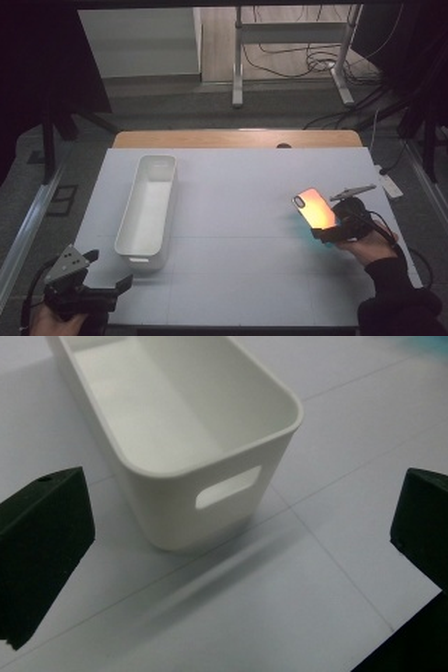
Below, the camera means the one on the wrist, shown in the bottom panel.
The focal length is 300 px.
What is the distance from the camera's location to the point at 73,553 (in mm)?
80

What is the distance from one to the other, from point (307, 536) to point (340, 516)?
3.6 centimetres

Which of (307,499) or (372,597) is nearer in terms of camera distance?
(372,597)

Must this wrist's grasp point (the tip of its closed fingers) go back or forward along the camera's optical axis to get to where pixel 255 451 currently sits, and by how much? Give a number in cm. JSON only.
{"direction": "forward", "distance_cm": 3.8}

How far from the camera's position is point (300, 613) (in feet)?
0.641

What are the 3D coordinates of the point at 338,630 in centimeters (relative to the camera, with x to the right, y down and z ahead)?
(7.2, 8.0, 19.2)

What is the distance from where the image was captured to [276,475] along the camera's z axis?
0.254 m

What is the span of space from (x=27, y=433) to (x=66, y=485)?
22.4cm

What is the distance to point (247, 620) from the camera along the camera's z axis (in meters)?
0.190

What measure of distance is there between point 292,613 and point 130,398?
231 millimetres

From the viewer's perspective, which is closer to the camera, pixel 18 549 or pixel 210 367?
pixel 18 549

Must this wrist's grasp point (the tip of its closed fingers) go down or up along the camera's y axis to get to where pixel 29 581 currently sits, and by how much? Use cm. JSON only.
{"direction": "down", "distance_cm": 2.1}

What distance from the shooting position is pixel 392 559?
22.3 centimetres

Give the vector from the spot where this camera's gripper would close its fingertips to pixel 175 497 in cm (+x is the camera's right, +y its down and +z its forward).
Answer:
(-2.7, 0.2, 3.4)

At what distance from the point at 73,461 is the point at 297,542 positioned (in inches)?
7.33

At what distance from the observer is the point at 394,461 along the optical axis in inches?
10.82

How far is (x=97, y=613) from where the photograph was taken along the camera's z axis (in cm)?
18.4

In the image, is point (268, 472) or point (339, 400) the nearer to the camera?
point (268, 472)

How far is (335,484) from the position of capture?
25.5 cm

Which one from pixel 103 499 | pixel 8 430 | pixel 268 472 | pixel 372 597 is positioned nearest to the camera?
pixel 268 472

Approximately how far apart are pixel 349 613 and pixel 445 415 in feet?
0.832

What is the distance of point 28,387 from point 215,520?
0.763 feet

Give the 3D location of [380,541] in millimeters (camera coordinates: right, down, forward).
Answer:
(118, 28, 230)

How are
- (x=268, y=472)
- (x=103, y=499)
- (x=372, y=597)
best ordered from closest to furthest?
(x=268, y=472)
(x=372, y=597)
(x=103, y=499)

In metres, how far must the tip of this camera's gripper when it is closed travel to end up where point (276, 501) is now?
0.137

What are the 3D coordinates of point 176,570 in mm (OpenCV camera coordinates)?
(-31, 44, 203)

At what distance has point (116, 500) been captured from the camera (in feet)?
0.745
